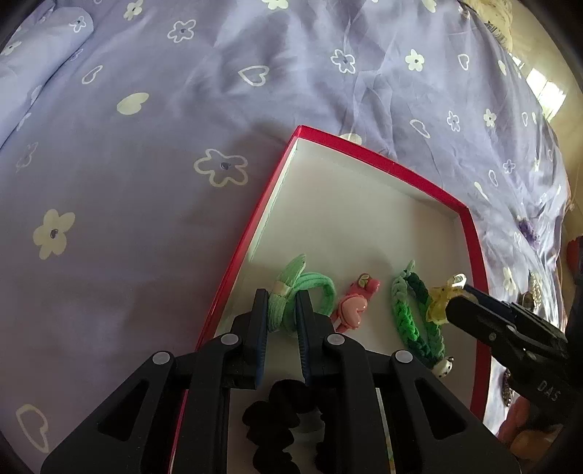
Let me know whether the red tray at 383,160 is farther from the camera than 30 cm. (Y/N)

N

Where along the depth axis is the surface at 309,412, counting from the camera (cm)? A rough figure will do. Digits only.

9

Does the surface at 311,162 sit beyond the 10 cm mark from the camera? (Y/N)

Y

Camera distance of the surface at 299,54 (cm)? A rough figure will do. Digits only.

22

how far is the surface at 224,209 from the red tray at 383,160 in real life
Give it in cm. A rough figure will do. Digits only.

16

